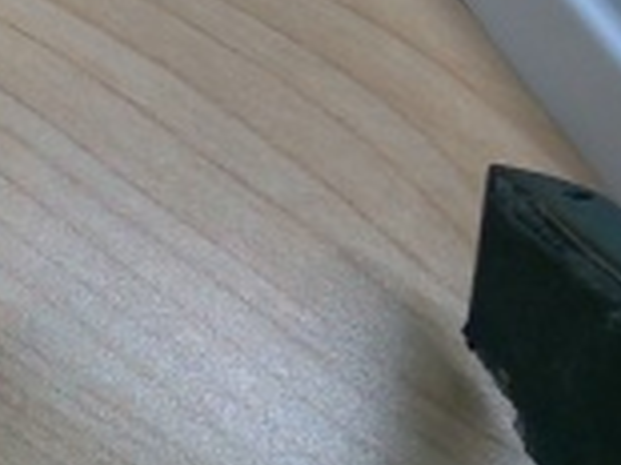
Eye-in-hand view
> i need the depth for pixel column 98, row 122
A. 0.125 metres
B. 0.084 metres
A.
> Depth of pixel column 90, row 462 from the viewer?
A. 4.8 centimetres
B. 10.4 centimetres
B.
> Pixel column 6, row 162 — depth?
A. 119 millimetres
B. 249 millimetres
A.
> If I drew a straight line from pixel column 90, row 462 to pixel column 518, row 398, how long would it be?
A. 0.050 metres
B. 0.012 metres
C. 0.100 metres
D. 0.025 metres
A.
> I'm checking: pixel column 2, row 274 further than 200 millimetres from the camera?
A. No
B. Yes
A.
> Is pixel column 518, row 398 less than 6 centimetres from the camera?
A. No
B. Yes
A.
